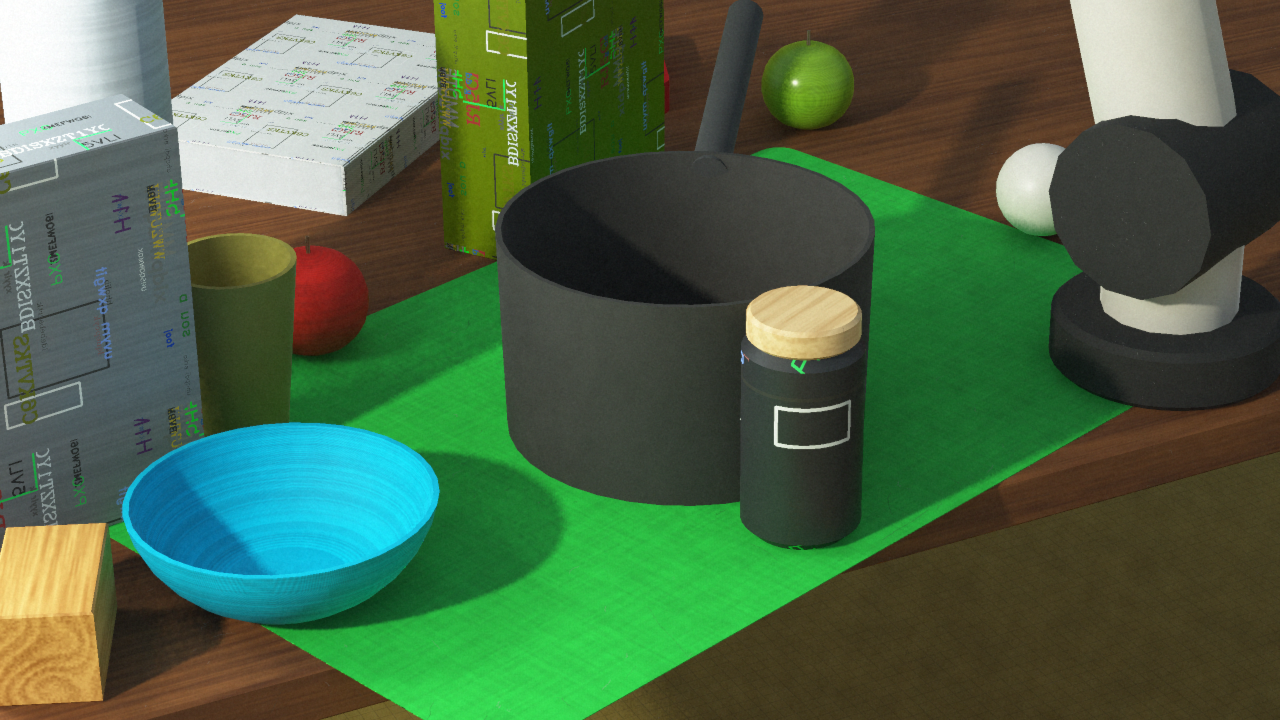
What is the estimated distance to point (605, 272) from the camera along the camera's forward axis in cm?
165.2

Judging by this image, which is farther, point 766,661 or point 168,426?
point 766,661

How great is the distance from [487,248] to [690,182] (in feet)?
0.615

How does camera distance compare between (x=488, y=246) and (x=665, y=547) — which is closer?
(x=665, y=547)

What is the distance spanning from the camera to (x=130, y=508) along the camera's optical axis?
4.652 ft

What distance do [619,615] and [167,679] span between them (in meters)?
0.217

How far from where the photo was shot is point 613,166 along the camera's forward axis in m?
1.627

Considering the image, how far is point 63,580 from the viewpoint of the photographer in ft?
4.457

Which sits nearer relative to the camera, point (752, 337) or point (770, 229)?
point (752, 337)

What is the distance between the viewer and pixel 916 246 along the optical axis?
1.793m

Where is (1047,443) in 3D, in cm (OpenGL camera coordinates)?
(21.8, -4.5, -156.8)

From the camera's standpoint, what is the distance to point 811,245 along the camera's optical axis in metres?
1.623

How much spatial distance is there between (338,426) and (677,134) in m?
0.536

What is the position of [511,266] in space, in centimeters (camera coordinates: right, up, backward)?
(-6.6, 4.8, -151.0)

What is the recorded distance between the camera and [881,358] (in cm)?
165.9

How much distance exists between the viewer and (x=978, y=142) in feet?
6.364

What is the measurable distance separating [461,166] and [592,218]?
158mm
